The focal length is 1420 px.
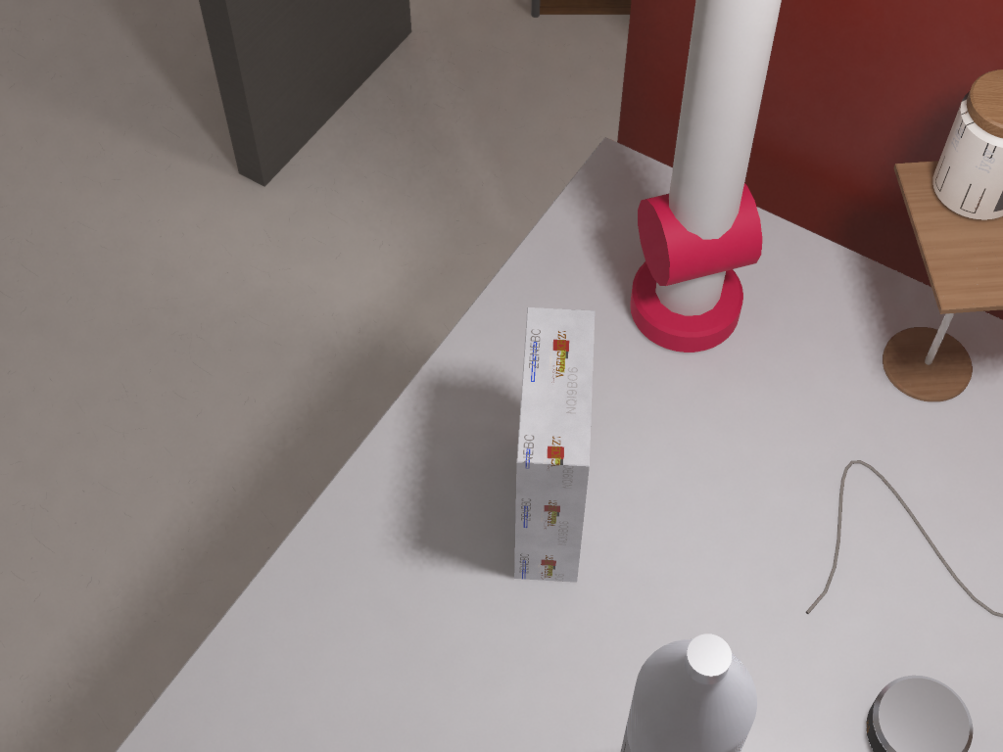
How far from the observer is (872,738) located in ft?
4.01

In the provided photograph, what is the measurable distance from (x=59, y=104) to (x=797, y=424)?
1.65 meters

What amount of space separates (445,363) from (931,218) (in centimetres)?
49.6

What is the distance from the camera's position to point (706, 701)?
0.97m

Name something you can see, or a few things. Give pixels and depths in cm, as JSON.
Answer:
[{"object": "bottle", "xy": [692, 699], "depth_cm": 97.2}]

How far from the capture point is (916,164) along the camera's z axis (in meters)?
1.31

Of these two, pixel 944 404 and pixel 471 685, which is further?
pixel 944 404

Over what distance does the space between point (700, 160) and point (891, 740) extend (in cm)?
52.7

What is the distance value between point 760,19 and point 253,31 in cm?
123.5

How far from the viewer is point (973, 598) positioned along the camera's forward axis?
51.56 inches

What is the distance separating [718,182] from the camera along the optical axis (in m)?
1.28

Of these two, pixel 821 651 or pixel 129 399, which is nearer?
pixel 821 651

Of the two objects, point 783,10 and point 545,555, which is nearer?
point 545,555

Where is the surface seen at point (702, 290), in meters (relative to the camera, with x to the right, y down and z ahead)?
(0.200, -0.085, 1.410)

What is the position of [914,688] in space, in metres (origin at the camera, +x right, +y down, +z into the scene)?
(0.358, 0.271, 1.228)

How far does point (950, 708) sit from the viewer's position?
121.9 cm

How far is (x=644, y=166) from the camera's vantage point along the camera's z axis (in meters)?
1.60

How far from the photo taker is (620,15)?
2666mm
